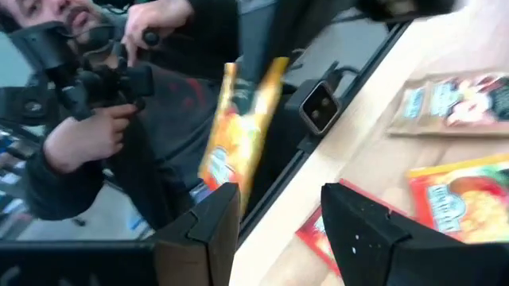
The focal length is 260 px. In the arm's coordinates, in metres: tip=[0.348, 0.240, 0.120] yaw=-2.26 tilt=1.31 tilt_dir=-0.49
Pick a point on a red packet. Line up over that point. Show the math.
Red packet: at (460, 190)
Spot straight below the gripper: (373, 282)
Offset right in the picture: about 0.074 m
Offset up in the picture: about 0.039 m
Picture right, in the arm's axes = (cos(yaw), sin(yaw)) = (cos(-2.26), sin(-2.26)) = (-0.636, -0.772)
Picture up, in the arm's axes = (-sin(yaw), cos(yaw)) = (0.772, -0.636)
Move = offset right * picture right + offset up * picture up = 0.074 * (-0.636, -0.772) + 0.039 * (0.772, -0.636) = (-0.017, -0.082) m
New position = tip + move = (0.348, 0.240) + (-0.017, -0.082) = (0.331, 0.158) m
Length of the move = sqrt((-0.017)^2 + (-0.082)^2) = 0.084 m
Lined up already (within 0.02 m)? 0.084 >= 0.02, so no
